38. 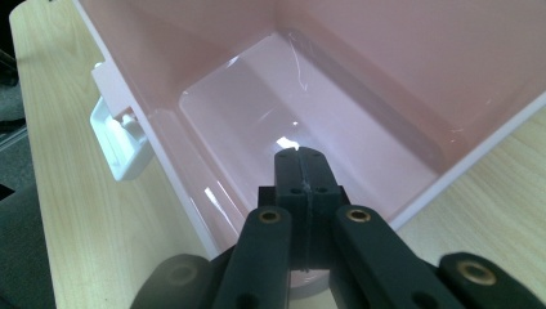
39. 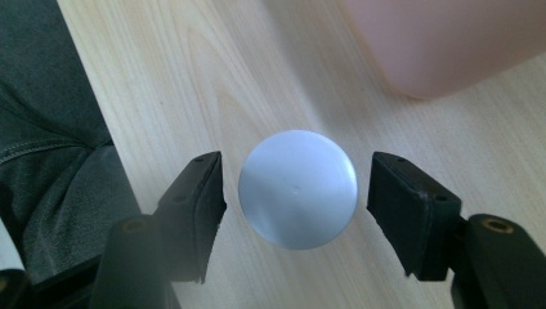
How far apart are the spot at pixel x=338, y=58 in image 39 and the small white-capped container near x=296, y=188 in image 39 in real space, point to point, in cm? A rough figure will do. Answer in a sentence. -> The distance is about 8 centimeters.
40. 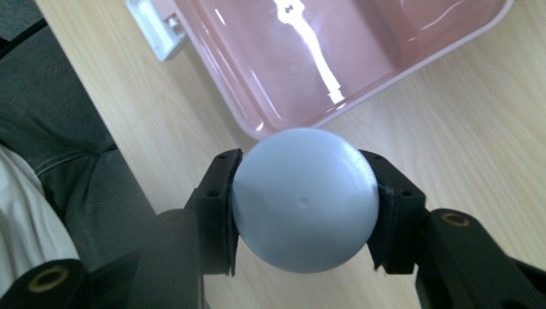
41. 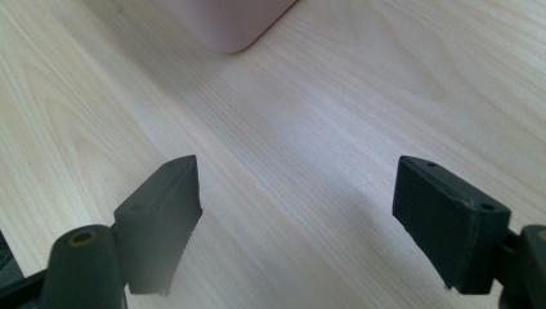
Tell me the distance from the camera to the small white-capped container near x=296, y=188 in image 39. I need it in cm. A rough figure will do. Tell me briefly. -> Maybe 10 centimeters.
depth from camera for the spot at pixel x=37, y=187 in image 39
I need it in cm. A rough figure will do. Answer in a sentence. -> It's roughly 25 centimeters from the lens.
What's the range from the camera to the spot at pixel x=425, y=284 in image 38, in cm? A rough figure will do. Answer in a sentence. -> I'd estimate 5 centimeters.
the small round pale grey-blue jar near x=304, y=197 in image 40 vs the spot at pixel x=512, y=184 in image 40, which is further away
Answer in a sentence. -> The spot at pixel x=512, y=184 in image 40, it's more distant.
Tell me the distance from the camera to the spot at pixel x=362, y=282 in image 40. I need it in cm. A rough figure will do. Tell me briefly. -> 29 centimeters, roughly.
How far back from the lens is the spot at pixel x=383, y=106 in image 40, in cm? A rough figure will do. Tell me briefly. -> Depth: 27 centimeters.
